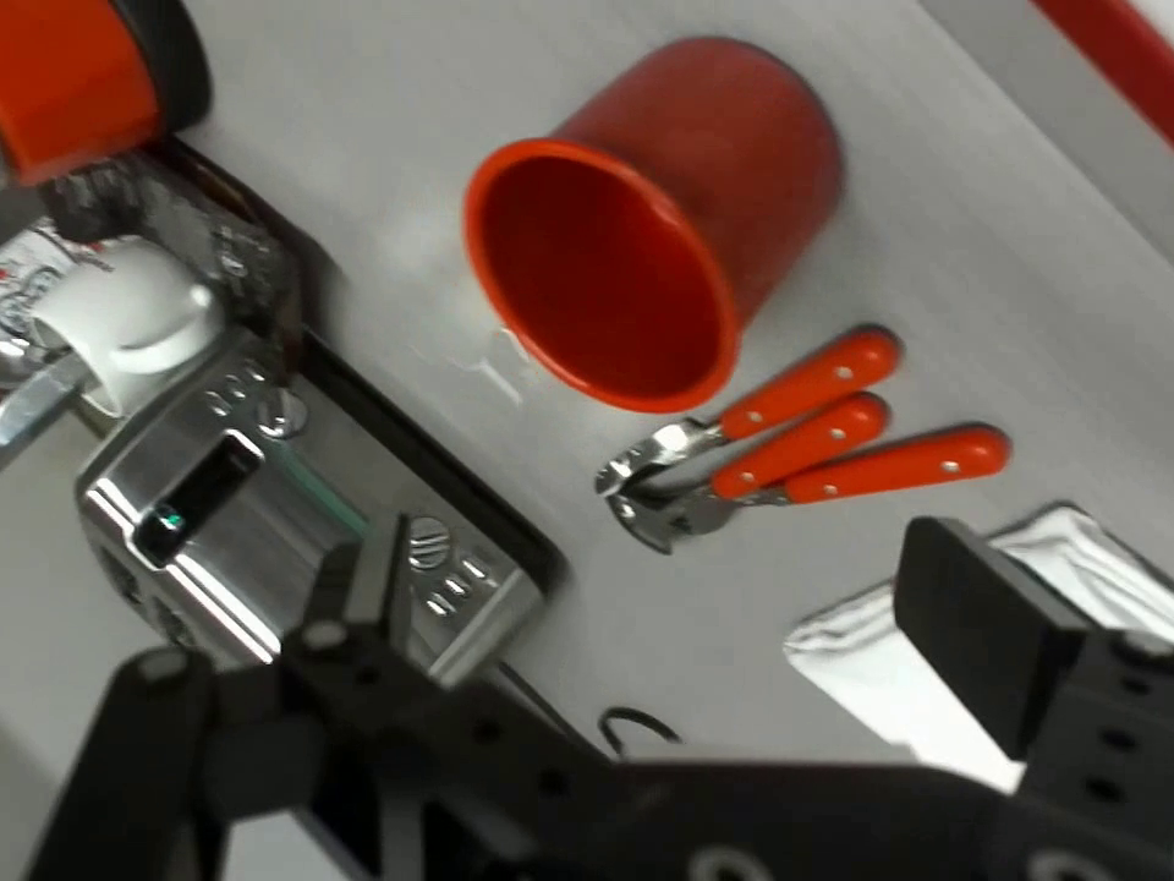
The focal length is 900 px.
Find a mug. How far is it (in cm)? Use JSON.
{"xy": [129, 310], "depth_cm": 57.5}
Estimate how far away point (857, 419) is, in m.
0.33
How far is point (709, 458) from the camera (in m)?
0.40
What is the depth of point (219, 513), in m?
0.54
